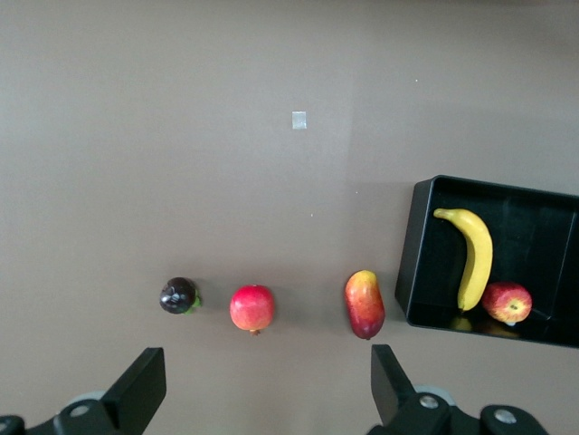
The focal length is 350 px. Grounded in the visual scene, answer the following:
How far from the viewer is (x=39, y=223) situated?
2.061 feet

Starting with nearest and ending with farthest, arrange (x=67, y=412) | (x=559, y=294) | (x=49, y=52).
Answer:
(x=67, y=412) → (x=49, y=52) → (x=559, y=294)

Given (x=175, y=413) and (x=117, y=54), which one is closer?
(x=117, y=54)

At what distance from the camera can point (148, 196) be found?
0.62 meters

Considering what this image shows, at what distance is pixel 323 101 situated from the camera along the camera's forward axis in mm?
607

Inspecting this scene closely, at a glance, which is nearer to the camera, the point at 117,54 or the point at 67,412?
the point at 67,412

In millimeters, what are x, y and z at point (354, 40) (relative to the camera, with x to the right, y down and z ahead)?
(106, -309, 595)

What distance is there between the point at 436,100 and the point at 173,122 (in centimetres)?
46.1

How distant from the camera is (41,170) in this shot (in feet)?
2.03

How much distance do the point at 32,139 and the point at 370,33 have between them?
0.62 m

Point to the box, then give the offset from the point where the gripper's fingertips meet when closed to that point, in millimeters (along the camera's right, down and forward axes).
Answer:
(543, 236), offset (472, -35, 475)

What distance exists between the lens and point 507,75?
1.982 ft

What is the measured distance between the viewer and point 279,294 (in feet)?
2.12

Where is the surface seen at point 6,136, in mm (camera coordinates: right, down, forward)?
(-501, -149, 610)

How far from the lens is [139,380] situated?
0.12 metres

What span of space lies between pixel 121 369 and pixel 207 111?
0.51 meters

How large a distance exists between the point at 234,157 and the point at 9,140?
1.303 ft

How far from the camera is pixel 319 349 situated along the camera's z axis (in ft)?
2.16
